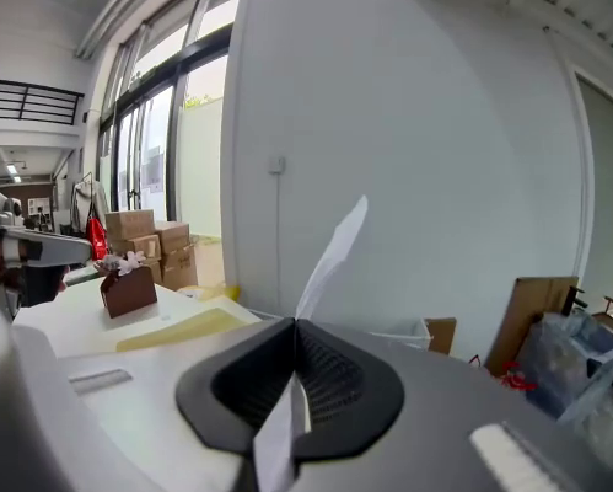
For my depth test, please say which of the point at x=324, y=215 and the point at x=178, y=121 is the farther object.
=> The more distant is the point at x=178, y=121.
Estimate the distance between the camera and the point at x=178, y=209.
=> Close to 161.5 cm.
what depth is the point at x=431, y=316 at
=> Approximately 84.3 cm.
How much distance separates the camera from the point at x=332, y=160?
=> Its depth is about 82.5 cm.
Depth estimate for the point at x=370, y=139, please.
=> That's 75.4 cm.
Distance of the point at x=308, y=67 from the lens?
=> 73.1 cm or so.
